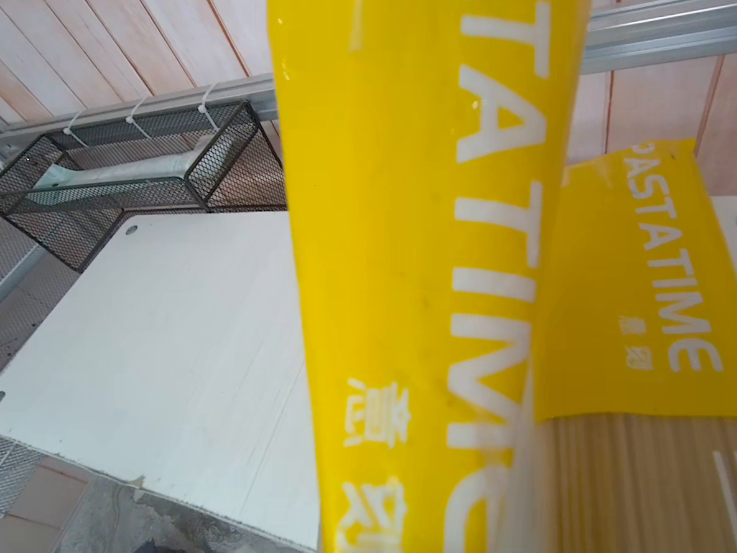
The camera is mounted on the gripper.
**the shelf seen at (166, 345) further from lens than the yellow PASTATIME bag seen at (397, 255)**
yes

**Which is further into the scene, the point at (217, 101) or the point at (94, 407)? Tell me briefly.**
The point at (217, 101).

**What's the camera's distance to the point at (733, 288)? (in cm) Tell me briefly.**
Roughly 15.1 centimetres.

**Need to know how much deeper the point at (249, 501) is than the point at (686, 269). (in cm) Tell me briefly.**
I'd say 4.0 centimetres.

